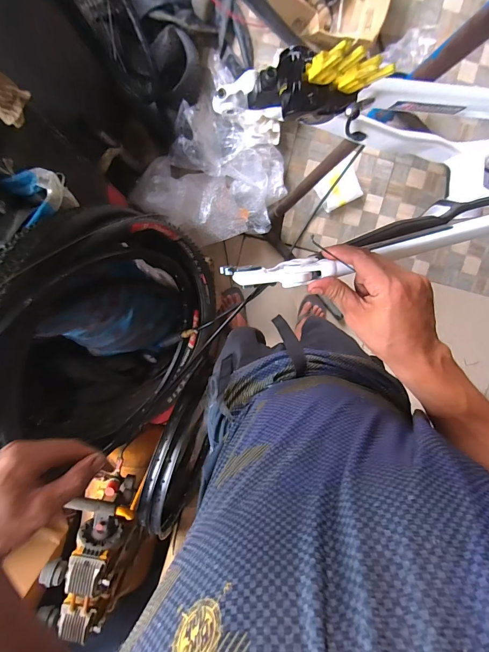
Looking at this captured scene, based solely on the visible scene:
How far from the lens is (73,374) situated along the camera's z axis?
41.85 inches

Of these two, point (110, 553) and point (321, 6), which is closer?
point (110, 553)

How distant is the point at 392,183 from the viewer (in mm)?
1282

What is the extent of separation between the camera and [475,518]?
18.3 cm

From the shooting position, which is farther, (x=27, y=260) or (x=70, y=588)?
(x=70, y=588)

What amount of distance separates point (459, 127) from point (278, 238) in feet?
2.635

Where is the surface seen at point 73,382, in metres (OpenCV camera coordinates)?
(-0.557, 0.183, 1.070)

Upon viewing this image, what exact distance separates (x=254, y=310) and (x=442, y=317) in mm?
805

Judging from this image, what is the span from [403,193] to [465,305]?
534 mm

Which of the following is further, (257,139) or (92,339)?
(257,139)

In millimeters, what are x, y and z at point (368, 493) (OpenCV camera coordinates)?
(82, 110, 217)

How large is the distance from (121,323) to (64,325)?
16.0cm

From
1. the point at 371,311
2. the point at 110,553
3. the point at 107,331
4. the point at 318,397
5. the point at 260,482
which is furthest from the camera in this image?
the point at 110,553

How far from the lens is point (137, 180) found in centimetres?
114.6

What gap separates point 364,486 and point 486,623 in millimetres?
89

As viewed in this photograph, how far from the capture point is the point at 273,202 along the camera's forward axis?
1.229 metres

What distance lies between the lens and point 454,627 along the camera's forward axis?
0.468 ft

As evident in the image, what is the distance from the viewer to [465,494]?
202 mm

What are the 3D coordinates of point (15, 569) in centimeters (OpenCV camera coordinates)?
(-71.8, 76.3, 103.3)

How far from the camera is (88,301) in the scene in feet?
2.286

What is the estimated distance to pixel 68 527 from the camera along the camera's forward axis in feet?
3.877

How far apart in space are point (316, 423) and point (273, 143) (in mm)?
1141

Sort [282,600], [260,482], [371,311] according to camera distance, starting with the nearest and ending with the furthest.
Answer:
[282,600] → [260,482] → [371,311]
